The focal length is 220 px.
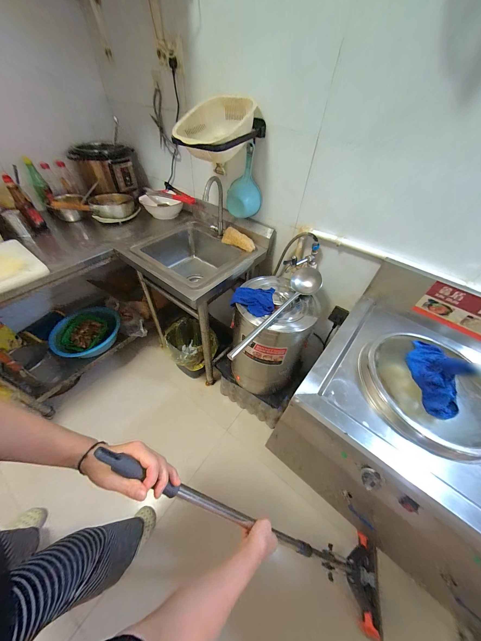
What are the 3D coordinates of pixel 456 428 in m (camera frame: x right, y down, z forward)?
(0.473, 0.236, 0.470)

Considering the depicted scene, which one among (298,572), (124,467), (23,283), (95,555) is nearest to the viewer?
(124,467)

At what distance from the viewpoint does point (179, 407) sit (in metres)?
1.255

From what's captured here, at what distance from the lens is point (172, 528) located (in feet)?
2.996

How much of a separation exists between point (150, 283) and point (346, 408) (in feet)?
3.062

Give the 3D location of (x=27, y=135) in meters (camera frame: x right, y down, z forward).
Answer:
(-0.960, -0.835, 0.968)

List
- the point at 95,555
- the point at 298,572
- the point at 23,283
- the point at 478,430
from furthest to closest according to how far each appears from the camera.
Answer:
1. the point at 298,572
2. the point at 23,283
3. the point at 95,555
4. the point at 478,430

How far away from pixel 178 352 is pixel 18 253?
29.33 inches

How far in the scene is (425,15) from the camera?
21.28 inches

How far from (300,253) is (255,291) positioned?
0.867ft

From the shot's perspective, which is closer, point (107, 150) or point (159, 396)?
point (107, 150)

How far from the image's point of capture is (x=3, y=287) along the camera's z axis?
0.705 metres

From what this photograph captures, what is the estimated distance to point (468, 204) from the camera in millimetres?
557

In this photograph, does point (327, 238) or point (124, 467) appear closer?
point (124, 467)

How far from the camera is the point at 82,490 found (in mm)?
1001

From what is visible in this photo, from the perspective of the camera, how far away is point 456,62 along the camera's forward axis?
0.474 m

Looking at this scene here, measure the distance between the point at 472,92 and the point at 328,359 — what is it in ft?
2.260

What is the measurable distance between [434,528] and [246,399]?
772mm

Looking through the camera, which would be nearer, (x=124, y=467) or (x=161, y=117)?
(x=124, y=467)

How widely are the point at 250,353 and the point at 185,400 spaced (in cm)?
65.6

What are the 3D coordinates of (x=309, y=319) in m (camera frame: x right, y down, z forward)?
(0.262, -0.004, 0.817)

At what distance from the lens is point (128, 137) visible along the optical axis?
1057mm

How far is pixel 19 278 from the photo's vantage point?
2.357ft
